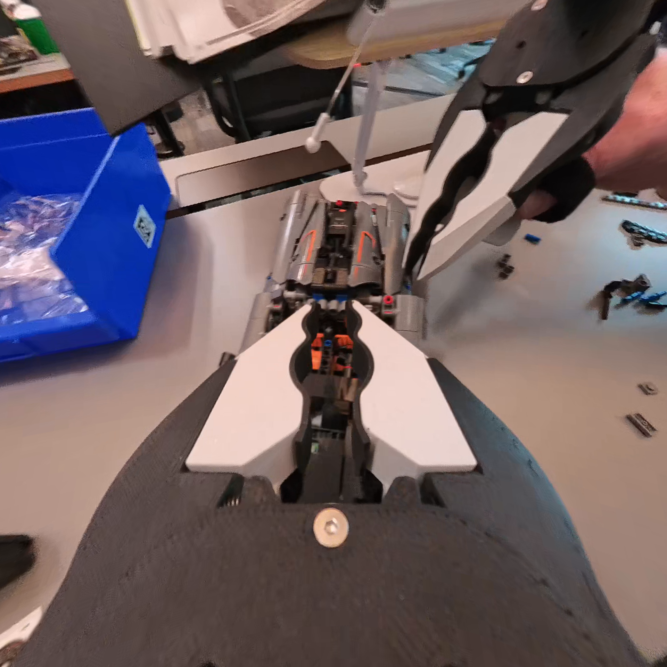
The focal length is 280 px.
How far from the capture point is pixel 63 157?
0.354 meters

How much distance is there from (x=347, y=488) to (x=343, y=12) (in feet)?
0.974

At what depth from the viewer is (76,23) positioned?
17.9 centimetres

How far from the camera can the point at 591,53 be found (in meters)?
0.128

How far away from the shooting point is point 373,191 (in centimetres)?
36.5

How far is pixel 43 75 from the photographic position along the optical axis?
1033 millimetres

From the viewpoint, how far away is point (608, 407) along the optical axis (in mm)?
205

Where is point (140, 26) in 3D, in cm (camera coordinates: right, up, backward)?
(-12.3, 19.5, -17.8)

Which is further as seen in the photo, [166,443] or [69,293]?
[69,293]

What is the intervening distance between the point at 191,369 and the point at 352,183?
0.315m

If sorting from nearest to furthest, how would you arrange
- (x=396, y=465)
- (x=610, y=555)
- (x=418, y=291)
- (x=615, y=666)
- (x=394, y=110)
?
(x=615, y=666)
(x=396, y=465)
(x=610, y=555)
(x=418, y=291)
(x=394, y=110)

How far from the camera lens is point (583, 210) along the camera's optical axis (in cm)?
33.0

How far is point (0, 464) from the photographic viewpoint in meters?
0.208

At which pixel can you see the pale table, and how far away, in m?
(505, 361), 0.230 m

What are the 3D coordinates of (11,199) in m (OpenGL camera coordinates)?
(-0.412, 0.171, -0.358)

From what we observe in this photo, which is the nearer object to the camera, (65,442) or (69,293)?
(65,442)

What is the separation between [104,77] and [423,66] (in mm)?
3762

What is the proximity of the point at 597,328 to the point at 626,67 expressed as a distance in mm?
193

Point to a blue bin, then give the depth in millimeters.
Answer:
(101, 234), 231 millimeters
